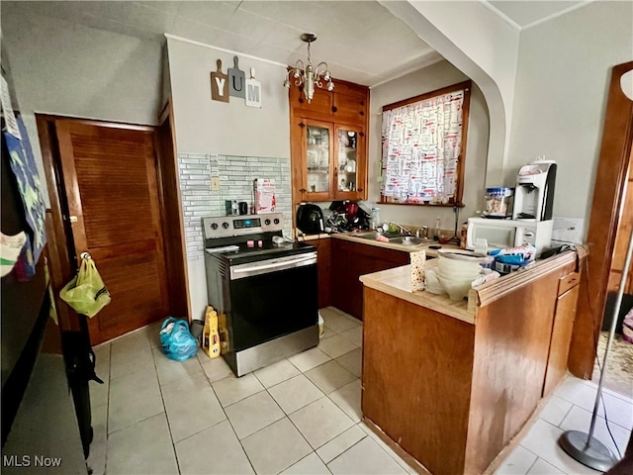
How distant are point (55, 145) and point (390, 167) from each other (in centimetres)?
296

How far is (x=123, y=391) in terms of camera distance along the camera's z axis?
192cm

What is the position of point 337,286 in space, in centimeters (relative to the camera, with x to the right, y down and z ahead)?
(23, 54, 307)

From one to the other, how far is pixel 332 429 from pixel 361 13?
102 inches

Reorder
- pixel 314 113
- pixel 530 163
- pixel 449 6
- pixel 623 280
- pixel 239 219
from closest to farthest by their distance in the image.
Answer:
pixel 623 280, pixel 449 6, pixel 530 163, pixel 239 219, pixel 314 113

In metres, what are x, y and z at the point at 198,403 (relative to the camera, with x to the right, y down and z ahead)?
(-0.76, 1.07, 1.81)

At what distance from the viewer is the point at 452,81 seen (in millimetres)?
2506

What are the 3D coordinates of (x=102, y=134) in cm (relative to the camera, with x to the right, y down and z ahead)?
(-177, -86, 233)

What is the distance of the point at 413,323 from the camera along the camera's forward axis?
1236 millimetres

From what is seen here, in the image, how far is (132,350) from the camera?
2396mm

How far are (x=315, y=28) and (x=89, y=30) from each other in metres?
1.63

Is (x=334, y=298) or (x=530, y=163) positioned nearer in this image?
(x=530, y=163)

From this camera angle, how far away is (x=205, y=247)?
7.76ft

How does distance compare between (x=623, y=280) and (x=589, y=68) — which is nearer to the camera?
(x=623, y=280)

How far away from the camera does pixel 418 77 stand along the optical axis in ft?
9.08

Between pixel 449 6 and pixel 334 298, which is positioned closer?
pixel 449 6

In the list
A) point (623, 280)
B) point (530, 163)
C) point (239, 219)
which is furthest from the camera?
point (239, 219)

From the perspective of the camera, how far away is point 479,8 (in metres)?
1.77

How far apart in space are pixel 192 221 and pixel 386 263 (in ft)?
5.52

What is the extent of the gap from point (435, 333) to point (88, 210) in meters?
2.69

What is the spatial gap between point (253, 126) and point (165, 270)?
1684 mm

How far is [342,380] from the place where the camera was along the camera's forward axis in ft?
6.59

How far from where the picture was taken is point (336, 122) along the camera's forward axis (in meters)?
3.08
